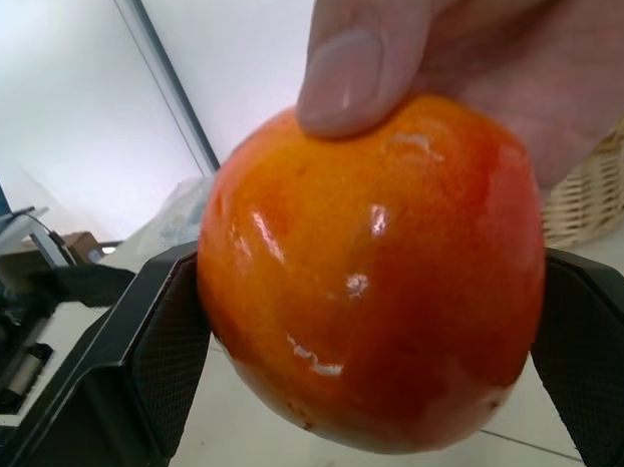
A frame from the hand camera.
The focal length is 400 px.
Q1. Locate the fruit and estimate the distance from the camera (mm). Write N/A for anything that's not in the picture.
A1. (370, 282), 61 mm

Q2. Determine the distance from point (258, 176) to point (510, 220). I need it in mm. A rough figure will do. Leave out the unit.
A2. 43

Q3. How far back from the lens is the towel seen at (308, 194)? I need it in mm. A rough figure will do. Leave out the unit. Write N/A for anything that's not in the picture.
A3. N/A

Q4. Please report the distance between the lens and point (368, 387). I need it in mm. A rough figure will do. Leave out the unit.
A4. 64

